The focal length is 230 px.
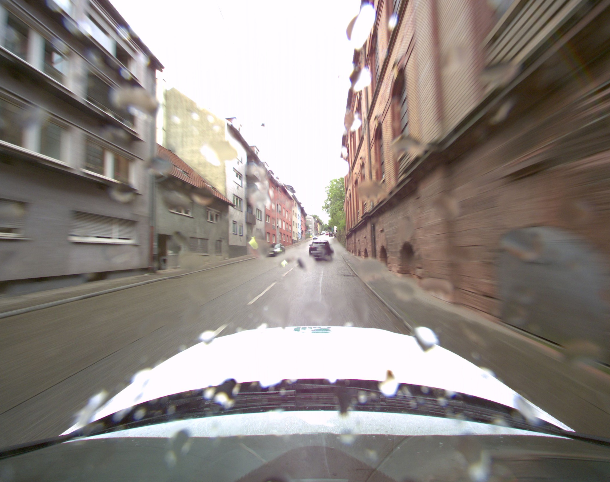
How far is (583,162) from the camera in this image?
7.82ft

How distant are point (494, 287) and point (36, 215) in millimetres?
12774

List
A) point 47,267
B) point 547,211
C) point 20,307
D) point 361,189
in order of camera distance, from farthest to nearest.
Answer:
point 361,189 > point 47,267 > point 20,307 > point 547,211

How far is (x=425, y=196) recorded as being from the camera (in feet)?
18.5

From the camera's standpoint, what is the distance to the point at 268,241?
35.5m

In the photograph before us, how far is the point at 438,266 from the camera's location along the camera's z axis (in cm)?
520

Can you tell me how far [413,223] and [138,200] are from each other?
42.3 ft

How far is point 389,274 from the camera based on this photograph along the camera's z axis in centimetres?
916

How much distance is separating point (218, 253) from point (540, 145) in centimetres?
2034

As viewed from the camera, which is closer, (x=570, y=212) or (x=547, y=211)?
(x=570, y=212)

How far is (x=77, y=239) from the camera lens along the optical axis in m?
9.09

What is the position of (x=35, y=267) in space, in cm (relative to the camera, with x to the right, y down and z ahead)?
(-900, 90, 751)

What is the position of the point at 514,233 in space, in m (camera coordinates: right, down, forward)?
(2.98, -0.09, 3.32)

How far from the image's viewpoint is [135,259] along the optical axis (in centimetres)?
1135

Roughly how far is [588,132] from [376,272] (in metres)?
8.16

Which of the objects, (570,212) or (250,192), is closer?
(570,212)

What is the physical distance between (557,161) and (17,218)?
1307 cm

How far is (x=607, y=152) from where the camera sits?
2197 mm

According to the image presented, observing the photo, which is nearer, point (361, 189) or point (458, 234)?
point (458, 234)

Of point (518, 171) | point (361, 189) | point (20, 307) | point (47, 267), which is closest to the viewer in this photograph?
point (518, 171)

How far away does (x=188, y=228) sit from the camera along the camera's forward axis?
15789 millimetres

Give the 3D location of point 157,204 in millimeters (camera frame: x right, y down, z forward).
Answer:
(-8643, -1981, 13004)

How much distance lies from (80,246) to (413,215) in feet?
40.5
